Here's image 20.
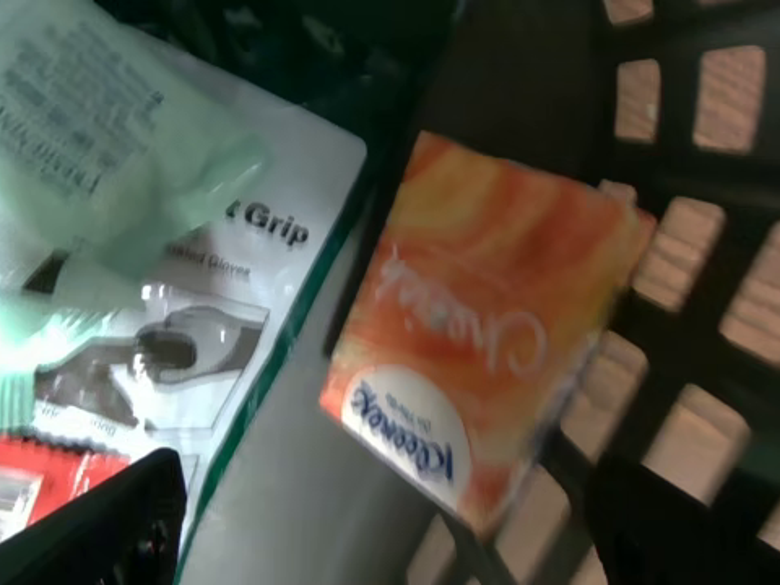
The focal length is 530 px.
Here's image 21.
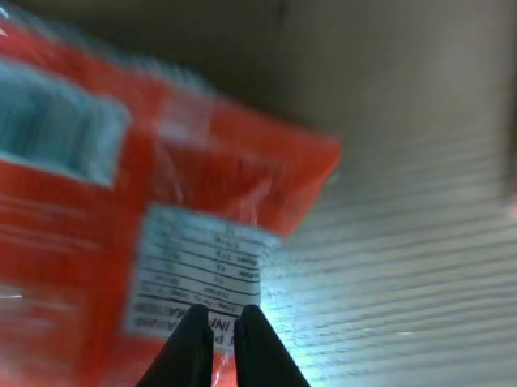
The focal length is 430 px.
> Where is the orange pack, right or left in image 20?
right
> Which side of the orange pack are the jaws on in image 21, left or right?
right
